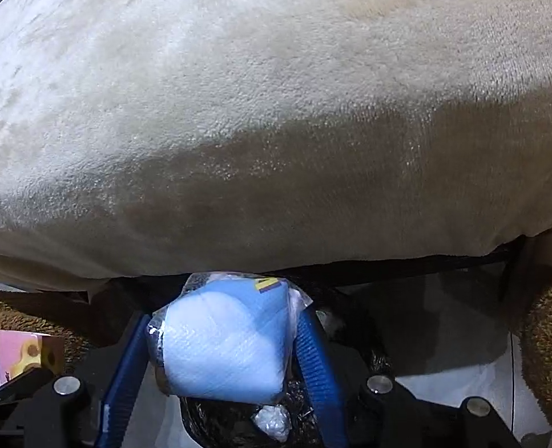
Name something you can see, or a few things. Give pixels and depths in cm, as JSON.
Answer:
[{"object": "blue-and-white tissue pack", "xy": [224, 345], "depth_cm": 10.5}, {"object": "black-lined trash bin", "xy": [265, 447], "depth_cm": 39.9}]

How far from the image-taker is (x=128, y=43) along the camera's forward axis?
0.136 m

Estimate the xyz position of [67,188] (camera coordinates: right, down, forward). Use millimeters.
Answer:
(-98, -18, 145)

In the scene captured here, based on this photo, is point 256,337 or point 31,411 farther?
point 256,337

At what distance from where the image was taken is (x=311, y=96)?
112 millimetres

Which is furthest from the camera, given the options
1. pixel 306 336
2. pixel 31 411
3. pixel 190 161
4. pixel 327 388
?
pixel 190 161

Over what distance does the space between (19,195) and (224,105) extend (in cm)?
12.6

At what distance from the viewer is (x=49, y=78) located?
148 millimetres

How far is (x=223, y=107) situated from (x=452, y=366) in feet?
1.603

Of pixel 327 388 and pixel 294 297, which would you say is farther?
pixel 294 297

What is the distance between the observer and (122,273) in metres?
0.258

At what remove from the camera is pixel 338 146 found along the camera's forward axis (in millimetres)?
123

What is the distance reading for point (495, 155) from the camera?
119 millimetres

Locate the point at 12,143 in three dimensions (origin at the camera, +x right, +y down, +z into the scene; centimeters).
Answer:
(-14.1, -4.6, 14.7)

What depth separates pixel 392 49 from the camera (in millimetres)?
102

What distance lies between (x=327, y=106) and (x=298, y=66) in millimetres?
17

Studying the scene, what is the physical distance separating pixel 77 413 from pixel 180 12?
154mm

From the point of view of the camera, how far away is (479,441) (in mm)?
57
